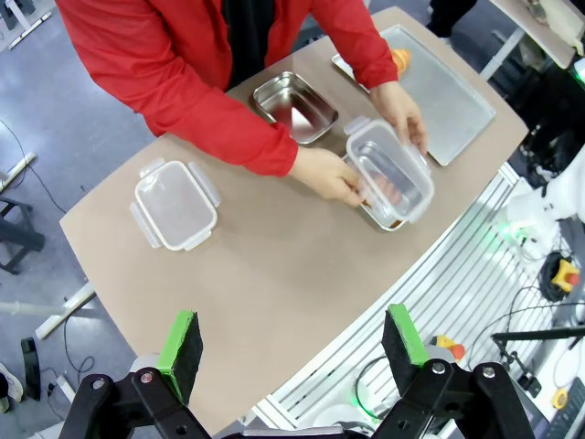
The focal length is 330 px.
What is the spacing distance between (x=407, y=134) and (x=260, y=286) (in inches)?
16.44

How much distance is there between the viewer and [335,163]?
1.942 feet

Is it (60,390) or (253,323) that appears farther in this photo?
(60,390)

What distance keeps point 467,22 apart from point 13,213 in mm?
3635

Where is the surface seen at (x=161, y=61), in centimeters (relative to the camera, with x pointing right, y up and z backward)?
(-21.9, 27.2, -47.8)

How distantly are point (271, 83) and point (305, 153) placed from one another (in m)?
0.258

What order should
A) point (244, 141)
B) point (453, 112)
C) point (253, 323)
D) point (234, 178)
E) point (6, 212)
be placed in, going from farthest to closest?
point (6, 212)
point (453, 112)
point (234, 178)
point (253, 323)
point (244, 141)

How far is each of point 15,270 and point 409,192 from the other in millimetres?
2004

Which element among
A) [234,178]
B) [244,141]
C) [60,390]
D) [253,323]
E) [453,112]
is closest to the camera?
[244,141]

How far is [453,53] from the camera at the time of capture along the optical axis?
870 mm

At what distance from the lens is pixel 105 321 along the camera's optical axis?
55.47 inches

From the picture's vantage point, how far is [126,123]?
1.674 meters

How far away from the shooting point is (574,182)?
0.611 metres

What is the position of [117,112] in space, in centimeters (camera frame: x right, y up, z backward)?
(-103.2, 66.4, -169.5)

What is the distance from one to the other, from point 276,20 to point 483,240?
0.803 m

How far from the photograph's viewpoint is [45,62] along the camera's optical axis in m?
1.798

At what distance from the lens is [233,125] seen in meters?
0.547

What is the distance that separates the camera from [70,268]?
57.27 inches

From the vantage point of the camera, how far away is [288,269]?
2.177 ft

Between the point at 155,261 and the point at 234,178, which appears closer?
the point at 155,261

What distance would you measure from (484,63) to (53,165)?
3.060 m

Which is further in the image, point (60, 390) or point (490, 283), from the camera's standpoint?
point (60, 390)

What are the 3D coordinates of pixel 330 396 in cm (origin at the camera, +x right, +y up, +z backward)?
(9.2, -41.5, -72.4)
